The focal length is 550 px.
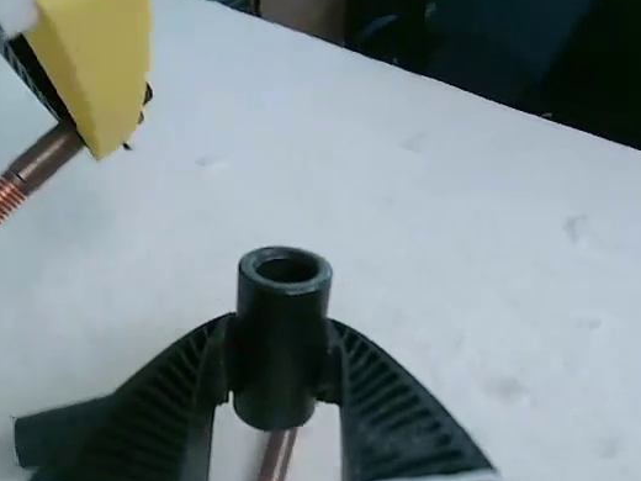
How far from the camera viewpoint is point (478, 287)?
0.278 meters

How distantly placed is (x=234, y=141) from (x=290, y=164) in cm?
4.0

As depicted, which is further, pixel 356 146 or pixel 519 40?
pixel 519 40

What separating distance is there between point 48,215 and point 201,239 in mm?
78

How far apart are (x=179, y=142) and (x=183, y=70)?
0.090m

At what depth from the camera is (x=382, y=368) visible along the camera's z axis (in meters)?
0.116

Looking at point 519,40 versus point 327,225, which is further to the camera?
point 519,40

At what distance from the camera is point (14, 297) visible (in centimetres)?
24.0

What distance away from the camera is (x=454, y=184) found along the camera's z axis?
1.110 ft

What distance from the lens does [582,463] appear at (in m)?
0.217

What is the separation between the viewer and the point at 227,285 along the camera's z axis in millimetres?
259

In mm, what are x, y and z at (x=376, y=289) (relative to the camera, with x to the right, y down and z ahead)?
(27, 24, 268)

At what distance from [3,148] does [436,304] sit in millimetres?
252

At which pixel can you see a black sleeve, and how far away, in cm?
(282, 305), 11.8 cm

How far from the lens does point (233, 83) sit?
0.396 metres

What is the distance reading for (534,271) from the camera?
0.292 m

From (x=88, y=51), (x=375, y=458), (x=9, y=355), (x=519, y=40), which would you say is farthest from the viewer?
(x=519, y=40)

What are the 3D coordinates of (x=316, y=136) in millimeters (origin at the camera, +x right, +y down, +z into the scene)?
(-3, -67, 359)
